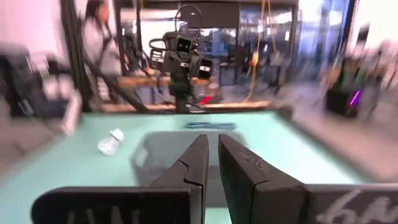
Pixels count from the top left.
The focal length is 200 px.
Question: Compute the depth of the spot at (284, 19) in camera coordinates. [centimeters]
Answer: Around 361.3 centimeters.

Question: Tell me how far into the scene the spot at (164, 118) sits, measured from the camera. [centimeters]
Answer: Looks like 71.9 centimeters.

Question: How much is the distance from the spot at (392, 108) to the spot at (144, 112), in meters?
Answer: 3.626 meters

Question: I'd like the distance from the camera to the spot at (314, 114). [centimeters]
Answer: It's about 320.6 centimeters away.

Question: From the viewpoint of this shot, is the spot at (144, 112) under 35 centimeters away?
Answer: no

